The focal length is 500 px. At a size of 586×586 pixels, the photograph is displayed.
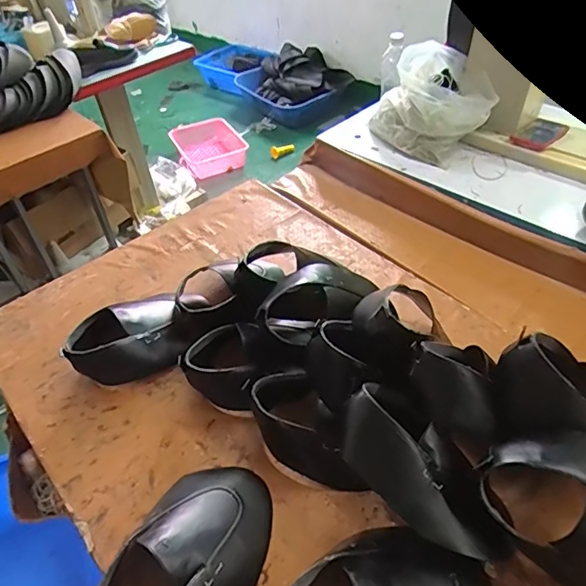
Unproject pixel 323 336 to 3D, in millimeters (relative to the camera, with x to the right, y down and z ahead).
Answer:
(40, 57, 659)

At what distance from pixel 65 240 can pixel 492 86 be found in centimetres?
140.3

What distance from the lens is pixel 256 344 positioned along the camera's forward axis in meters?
0.771

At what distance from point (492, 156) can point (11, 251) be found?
148.6 cm

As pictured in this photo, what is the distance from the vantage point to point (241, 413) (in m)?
0.769

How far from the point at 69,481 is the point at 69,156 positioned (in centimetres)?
102.7

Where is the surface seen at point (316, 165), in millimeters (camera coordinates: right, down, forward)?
(59, -319, 1258)

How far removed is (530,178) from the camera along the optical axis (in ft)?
3.395

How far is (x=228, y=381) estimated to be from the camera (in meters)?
0.737

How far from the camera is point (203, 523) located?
0.611m

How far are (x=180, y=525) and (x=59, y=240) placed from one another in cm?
137.4

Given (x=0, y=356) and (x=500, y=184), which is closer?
(x=0, y=356)

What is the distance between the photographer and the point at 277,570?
608mm

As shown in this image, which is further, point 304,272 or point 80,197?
point 80,197

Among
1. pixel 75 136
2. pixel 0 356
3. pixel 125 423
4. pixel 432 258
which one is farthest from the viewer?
pixel 75 136

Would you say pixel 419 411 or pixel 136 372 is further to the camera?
pixel 136 372

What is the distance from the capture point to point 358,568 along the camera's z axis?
1.770 ft

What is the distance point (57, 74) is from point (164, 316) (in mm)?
1070

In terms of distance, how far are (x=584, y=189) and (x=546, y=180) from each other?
72 millimetres

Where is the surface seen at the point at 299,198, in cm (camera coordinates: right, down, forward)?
(1.5, -22.1, 117.5)

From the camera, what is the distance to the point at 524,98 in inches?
43.28

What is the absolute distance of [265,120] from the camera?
2.786 metres

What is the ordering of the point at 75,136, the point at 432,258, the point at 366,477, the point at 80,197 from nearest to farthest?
the point at 366,477 → the point at 432,258 → the point at 75,136 → the point at 80,197
